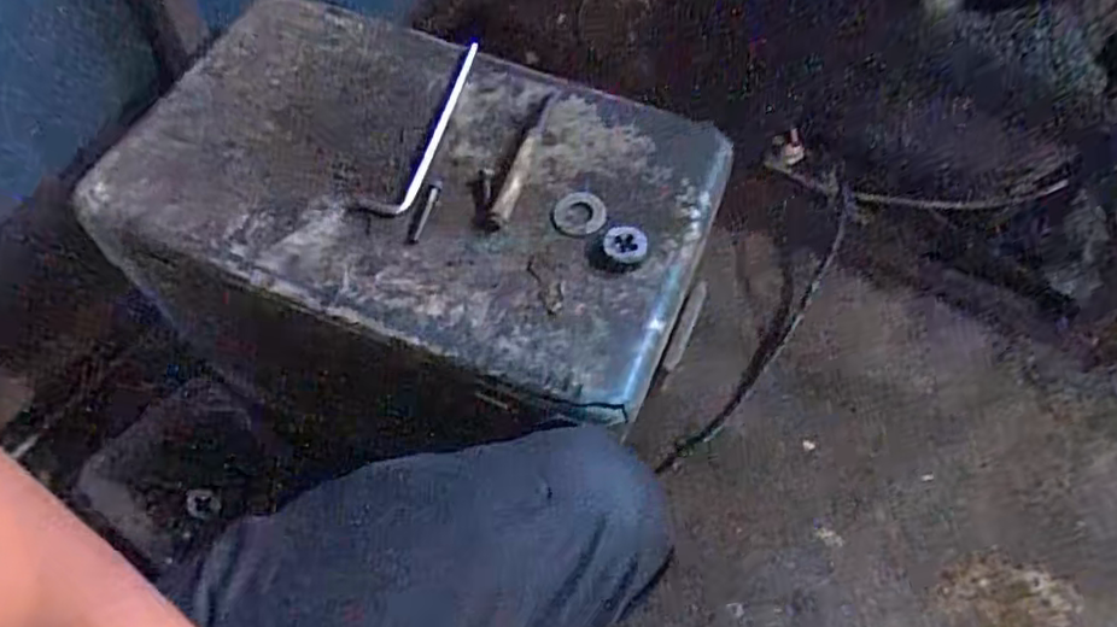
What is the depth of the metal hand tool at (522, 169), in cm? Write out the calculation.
Edge pixels: (556, 92), (492, 228)
True size across the view ≈ 12.8 cm
Apparent size = √((556 - 492)² + (228 - 92)²) = 150 px
Focal length ≈ 770 px
Distance from the camera = focal length · true size / apparent size = 770 · 12.8 / 150 = 65.7 cm
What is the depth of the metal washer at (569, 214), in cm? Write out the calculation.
Edge pixels: (551, 214), (607, 214)
True size across the view ≈ 4.7 cm
Apparent size = 607 - 551 = 56 px
Distance from the camera = focal length · true size / apparent size = 770 · 4.7 / 56 = 64.6 cm
